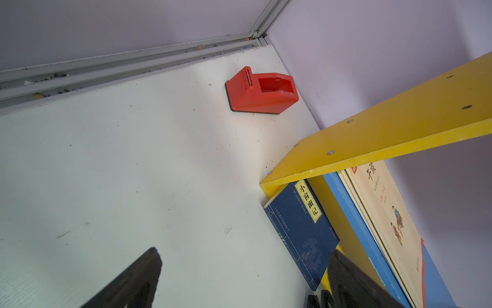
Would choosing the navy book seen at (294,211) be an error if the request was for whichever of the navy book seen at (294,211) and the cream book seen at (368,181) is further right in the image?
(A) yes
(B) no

(A)

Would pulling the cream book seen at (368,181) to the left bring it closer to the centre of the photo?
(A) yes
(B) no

(A)

